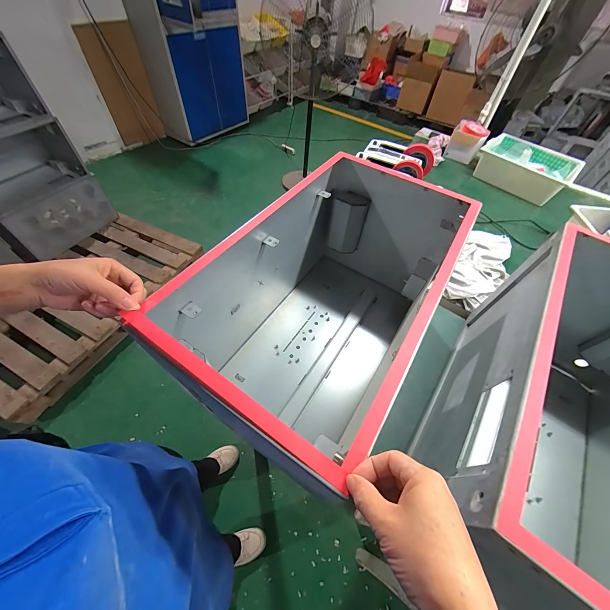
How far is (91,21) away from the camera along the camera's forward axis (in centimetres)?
178.1

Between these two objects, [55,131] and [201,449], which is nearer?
[201,449]

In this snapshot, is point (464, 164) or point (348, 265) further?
point (464, 164)

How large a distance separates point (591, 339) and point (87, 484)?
0.884 metres

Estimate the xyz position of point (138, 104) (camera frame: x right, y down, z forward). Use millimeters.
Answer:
(-1337, -1606, 2118)

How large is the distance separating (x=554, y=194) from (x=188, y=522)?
5.157 ft

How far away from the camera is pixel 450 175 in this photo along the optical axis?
1.278m

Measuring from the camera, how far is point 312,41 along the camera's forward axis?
63.52 inches

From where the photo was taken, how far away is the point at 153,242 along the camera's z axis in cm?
166.4

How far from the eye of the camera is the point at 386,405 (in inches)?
10.50

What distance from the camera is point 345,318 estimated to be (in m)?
0.688

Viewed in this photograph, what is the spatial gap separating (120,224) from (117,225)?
0.065ft

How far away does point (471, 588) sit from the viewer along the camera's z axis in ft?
0.452

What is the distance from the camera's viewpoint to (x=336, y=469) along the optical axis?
0.764ft

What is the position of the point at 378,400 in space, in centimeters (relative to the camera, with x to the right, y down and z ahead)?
(7.6, 9.8, 27.1)

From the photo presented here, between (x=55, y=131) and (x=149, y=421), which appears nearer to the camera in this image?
(x=149, y=421)

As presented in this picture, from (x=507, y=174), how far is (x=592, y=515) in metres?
1.216

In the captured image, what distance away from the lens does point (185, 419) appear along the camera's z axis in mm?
1205

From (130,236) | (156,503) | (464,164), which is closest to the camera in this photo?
(156,503)

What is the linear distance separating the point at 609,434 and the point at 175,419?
1.396 metres

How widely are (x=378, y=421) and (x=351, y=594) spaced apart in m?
1.113

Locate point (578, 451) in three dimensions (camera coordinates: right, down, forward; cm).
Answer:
(56.7, 30.4, 54.8)

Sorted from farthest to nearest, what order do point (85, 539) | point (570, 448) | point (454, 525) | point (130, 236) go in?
point (130, 236)
point (570, 448)
point (85, 539)
point (454, 525)
